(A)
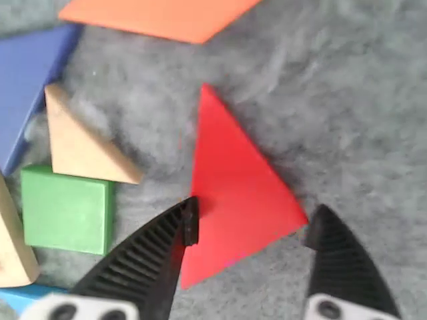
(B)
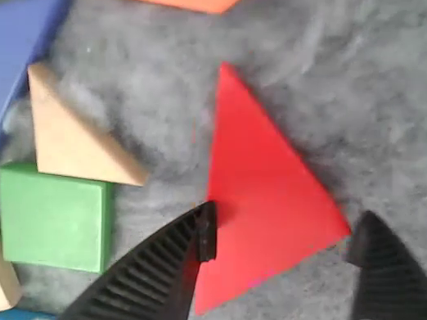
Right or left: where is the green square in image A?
left
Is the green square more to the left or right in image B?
left
